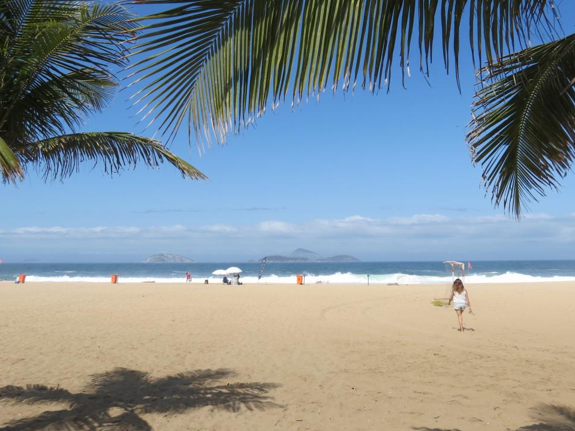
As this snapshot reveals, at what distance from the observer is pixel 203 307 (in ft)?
49.3

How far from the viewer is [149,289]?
23.5 m

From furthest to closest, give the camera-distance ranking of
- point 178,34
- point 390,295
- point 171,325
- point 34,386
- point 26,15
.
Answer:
point 390,295 > point 171,325 > point 34,386 > point 26,15 > point 178,34

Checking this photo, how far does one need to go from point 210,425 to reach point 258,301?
12.3 metres

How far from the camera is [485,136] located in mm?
2444

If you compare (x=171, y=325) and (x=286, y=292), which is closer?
(x=171, y=325)

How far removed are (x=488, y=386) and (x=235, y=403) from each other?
10.9 feet

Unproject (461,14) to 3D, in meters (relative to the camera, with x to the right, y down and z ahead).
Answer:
(0.46, -0.54, 1.21)

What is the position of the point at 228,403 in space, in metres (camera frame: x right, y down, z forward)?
(-0.71, 2.26, 5.45)

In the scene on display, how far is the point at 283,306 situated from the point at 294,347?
7.12 meters

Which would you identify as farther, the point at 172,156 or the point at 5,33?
the point at 172,156

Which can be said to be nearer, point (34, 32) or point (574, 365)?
point (34, 32)

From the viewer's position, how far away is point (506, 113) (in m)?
2.38

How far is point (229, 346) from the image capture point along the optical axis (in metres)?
8.72

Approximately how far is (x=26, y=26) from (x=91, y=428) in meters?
3.91

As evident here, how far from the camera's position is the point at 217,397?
5674 mm

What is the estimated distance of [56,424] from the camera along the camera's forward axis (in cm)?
482

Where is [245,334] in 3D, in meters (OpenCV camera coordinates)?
(-0.92, 2.61, 9.94)

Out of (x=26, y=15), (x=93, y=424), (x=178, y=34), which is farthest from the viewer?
(x=93, y=424)

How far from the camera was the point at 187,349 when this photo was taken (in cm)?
847

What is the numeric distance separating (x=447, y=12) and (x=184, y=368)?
6850 millimetres

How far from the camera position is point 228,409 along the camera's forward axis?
5257 millimetres

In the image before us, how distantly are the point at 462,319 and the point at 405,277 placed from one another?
104ft
